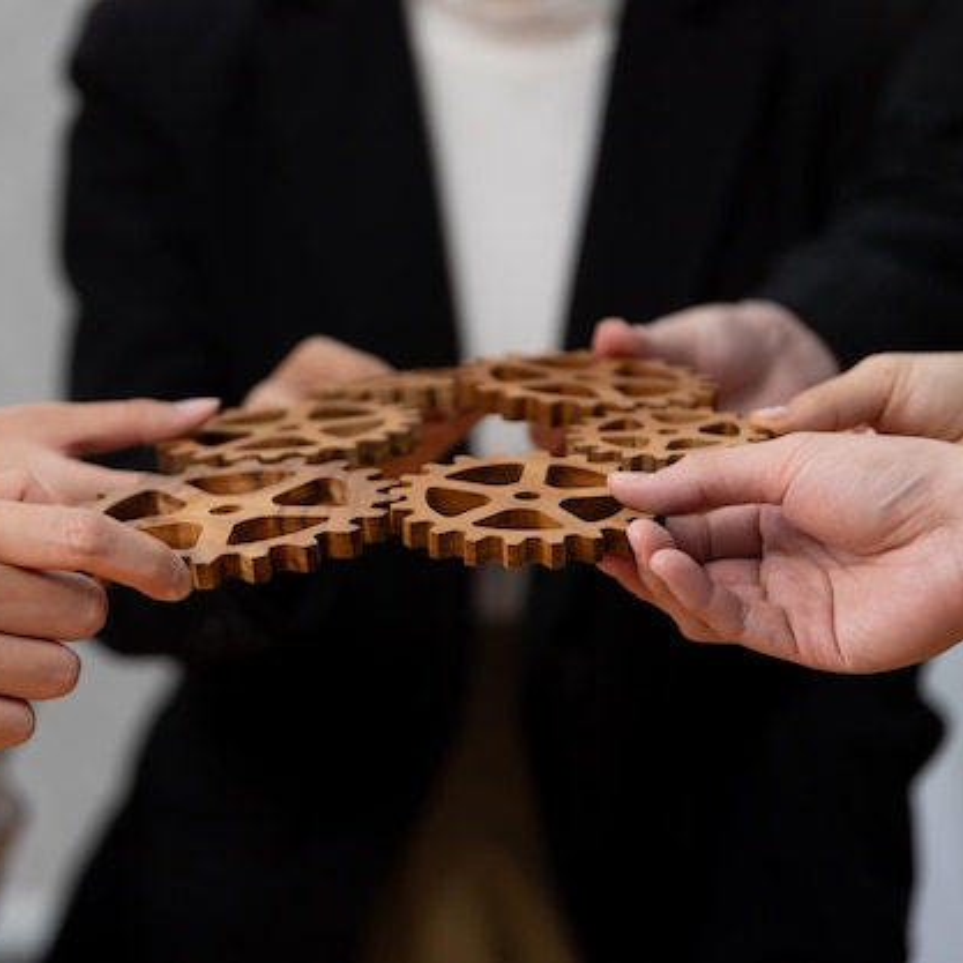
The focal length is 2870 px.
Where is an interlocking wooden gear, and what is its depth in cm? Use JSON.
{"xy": [259, 516], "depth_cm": 87.8}
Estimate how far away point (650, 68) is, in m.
1.22
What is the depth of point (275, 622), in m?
1.13
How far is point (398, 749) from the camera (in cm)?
118.3
